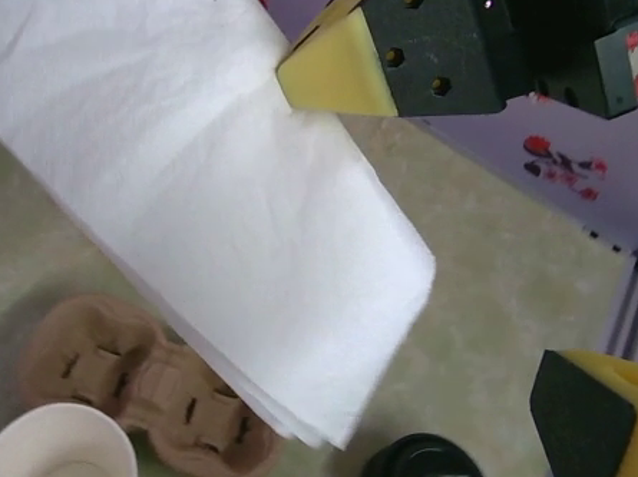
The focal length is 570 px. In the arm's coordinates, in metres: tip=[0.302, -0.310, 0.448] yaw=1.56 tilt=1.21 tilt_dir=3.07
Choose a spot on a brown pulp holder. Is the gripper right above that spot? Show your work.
Brown pulp holder: at (101, 354)
Going straight down, the gripper lands: below the image
Error right in the image ≈ -0.078 m
Error up in the image ≈ 0.146 m
Image right, in the arm's axes = (cos(yaw), sin(yaw)) = (cos(1.56), sin(1.56)) = (0.011, 1.000)
Image up, in the arm's axes = (-sin(yaw), cos(yaw)) = (-1.000, 0.011)
Move = error right × image right + error up × image up = -0.078 × (0.011, 1.000) + 0.146 × (-1.000, 0.011) = (-0.147, -0.076) m
Target = tip + move = (0.302, -0.310) + (-0.147, -0.076) = (0.155, -0.386) m
Distance to move = √((-0.147)² + (-0.076)²) = 0.165 m
Lined up (within 0.02 m)? 0.165 ≥ 0.02, so no
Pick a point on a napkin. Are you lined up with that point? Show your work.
Napkin: at (85, 20)
Going straight down, the gripper lands: below the image
Error right in the image ≈ -0.053 m
Error up in the image ≈ 0.109 m
Image right, in the arm's axes = (cos(yaw), sin(yaw)) = (cos(1.56), sin(1.56)) = (0.011, 1.000)
Image up, in the arm's axes = (-sin(yaw), cos(yaw)) = (-1.000, 0.011)
Move = error right × image right + error up × image up = -0.053 × (0.011, 1.000) + 0.109 × (-1.000, 0.011) = (-0.110, -0.052) m
Target = tip + move = (0.302, -0.310) + (-0.110, -0.052) = (0.192, -0.362) m
Distance to move = √((-0.110)² + (-0.052)²) = 0.122 m
Lined up (within 0.02 m)? 0.122 ≥ 0.02, so no
